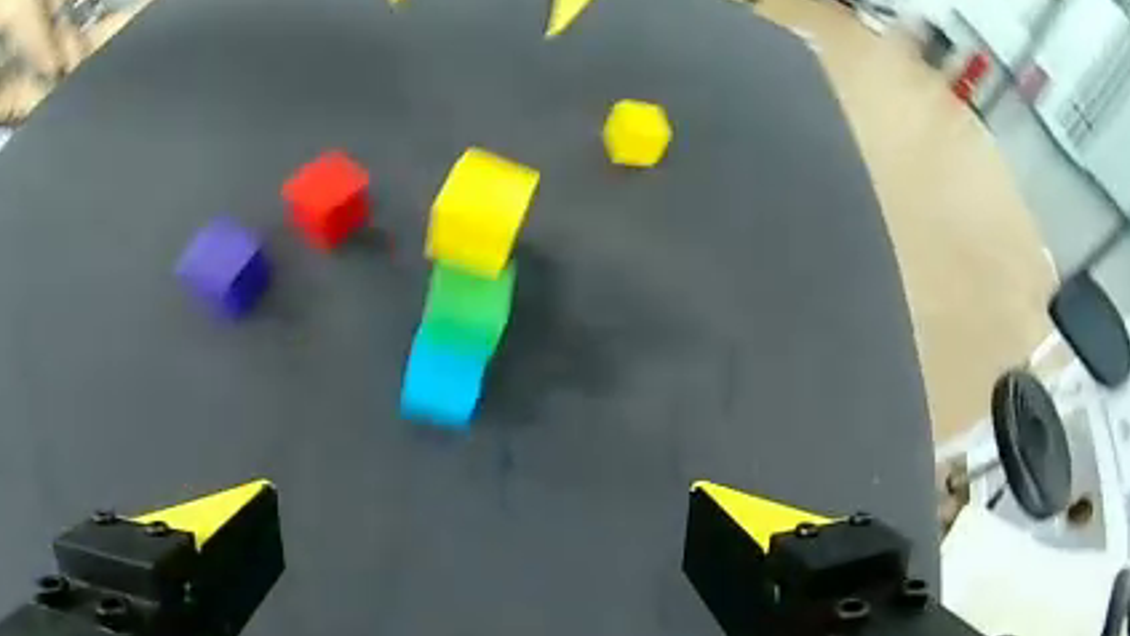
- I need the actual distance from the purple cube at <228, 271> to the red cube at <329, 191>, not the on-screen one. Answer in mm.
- Somewhere around 66 millimeters.
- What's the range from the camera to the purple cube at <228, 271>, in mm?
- Looks like 229 millimeters.
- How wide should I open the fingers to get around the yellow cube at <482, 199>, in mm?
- Something like 31 millimeters.
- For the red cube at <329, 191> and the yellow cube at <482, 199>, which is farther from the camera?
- Farther: the red cube
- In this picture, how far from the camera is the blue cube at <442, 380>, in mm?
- It's roughly 227 millimeters from the lens.
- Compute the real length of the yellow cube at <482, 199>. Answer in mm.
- Estimated 44 millimeters.
